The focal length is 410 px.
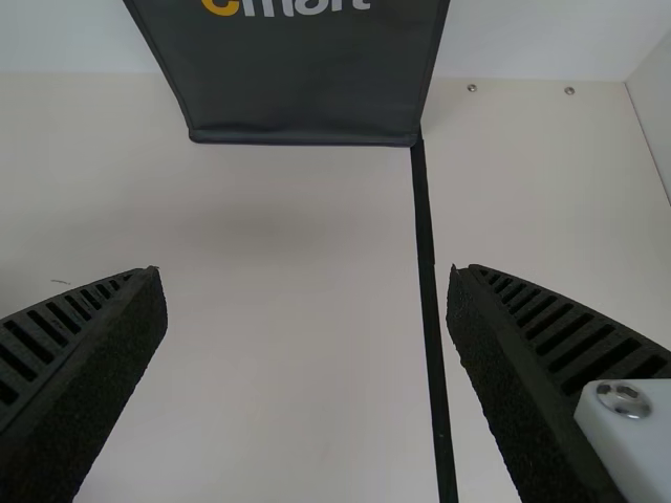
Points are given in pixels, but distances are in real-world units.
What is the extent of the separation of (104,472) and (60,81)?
0.522 metres

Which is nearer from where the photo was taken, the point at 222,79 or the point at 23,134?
the point at 222,79

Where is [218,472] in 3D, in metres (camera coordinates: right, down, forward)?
(-0.110, 0.206, 0.381)

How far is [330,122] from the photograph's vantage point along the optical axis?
50.8 centimetres

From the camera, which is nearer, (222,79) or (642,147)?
(222,79)

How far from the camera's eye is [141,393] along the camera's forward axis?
408 millimetres

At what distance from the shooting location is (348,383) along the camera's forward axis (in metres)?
0.415

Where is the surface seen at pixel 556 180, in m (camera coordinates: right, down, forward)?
(0.278, -0.089, 0.518)

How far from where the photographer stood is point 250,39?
0.405 m

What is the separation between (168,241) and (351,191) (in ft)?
0.741

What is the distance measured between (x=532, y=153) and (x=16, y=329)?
572 millimetres

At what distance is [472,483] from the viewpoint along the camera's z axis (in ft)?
1.242

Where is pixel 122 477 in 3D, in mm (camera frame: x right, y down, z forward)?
(-199, 210, 378)

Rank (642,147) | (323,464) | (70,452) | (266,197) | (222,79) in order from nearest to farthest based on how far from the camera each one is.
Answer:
(70,452)
(323,464)
(222,79)
(266,197)
(642,147)

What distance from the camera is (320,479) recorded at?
0.379 metres

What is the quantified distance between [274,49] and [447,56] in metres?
0.262

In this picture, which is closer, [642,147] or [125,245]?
[125,245]

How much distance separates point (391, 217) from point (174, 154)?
0.951ft

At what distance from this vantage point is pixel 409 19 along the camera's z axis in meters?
0.384

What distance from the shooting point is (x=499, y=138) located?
1.784ft

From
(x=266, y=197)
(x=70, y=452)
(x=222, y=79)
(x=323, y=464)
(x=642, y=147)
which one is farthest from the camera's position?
(x=642, y=147)

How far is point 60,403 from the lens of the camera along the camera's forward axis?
69 mm
